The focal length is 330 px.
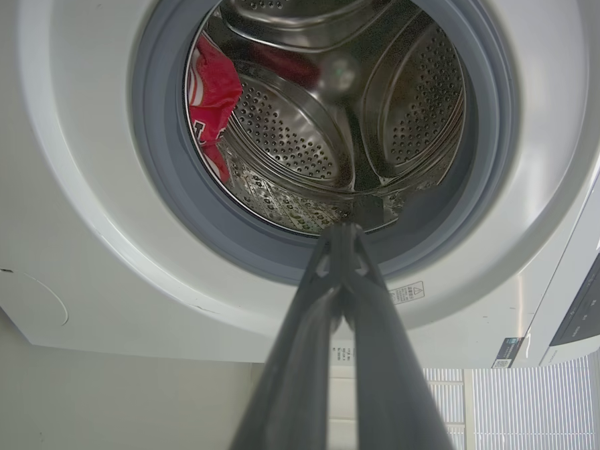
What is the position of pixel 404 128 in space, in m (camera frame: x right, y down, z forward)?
(0.211, -0.196, 0.650)

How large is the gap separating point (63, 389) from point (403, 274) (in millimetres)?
638

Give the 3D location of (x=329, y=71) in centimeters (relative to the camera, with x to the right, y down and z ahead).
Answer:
(5.6, -29.2, 61.8)

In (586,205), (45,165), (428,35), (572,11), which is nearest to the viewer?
(572,11)

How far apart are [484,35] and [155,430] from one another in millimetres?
1073

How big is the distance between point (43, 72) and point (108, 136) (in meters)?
0.069

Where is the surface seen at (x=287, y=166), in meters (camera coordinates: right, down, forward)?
(-0.027, -0.131, 0.753)

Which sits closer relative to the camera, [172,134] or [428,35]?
[172,134]

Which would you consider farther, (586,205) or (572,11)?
(586,205)

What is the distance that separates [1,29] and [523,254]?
19.81 inches

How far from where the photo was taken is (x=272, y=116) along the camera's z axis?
2.292ft

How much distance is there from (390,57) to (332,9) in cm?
13.2

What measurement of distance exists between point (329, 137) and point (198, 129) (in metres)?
0.332

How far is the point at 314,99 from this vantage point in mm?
659

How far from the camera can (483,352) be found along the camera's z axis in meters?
0.400

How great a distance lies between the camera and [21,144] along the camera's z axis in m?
0.333

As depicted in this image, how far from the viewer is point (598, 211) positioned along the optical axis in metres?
0.275

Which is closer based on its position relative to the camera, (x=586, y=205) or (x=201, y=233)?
(x=586, y=205)

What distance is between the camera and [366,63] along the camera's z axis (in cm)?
59.4

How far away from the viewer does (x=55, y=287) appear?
44.6 centimetres

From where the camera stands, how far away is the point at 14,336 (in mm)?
551

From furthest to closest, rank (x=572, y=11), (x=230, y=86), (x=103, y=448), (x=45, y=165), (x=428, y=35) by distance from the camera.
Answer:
(x=103, y=448), (x=428, y=35), (x=230, y=86), (x=45, y=165), (x=572, y=11)

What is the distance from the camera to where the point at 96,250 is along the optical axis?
396mm
